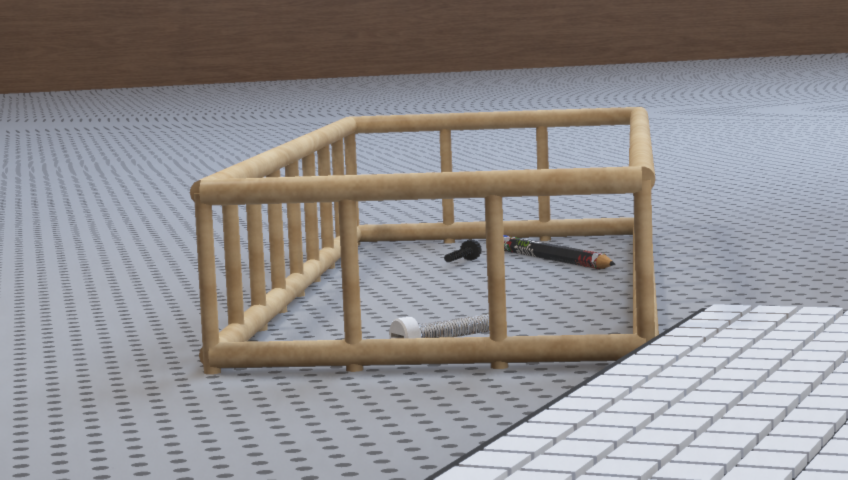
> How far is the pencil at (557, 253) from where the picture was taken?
Its depth is about 42 inches.
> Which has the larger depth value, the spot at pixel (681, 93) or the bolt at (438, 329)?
The spot at pixel (681, 93) lies farther out.
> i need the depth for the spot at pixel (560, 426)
I'd estimate 23 inches.
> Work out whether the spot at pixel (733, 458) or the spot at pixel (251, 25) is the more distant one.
The farther one is the spot at pixel (251, 25).
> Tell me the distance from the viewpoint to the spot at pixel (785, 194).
Depth: 54 inches.
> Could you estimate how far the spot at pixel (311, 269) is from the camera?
About 39 inches.
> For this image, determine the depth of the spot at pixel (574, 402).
24 inches from the camera.
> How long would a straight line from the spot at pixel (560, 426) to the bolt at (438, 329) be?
It's about 9 inches.
